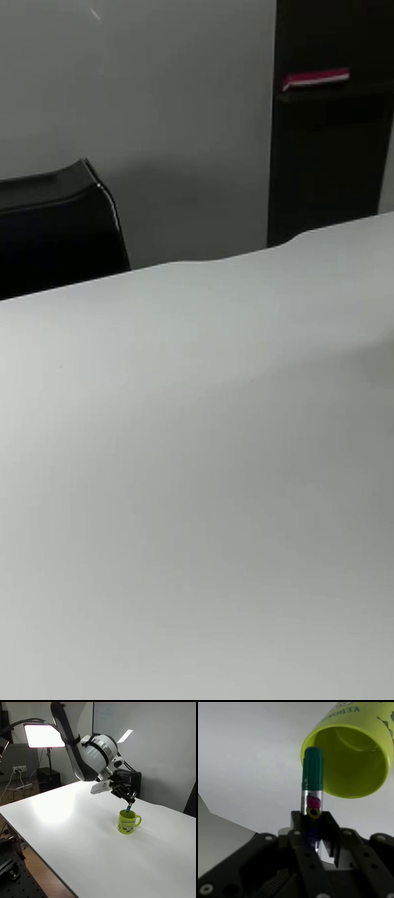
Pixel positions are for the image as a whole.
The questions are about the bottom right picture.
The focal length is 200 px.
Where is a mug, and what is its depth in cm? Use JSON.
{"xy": [349, 767], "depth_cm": 25.2}
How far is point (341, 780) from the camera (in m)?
0.236
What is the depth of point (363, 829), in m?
0.390
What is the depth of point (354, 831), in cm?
13.0
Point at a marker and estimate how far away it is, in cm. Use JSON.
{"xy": [312, 770], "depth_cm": 15.7}
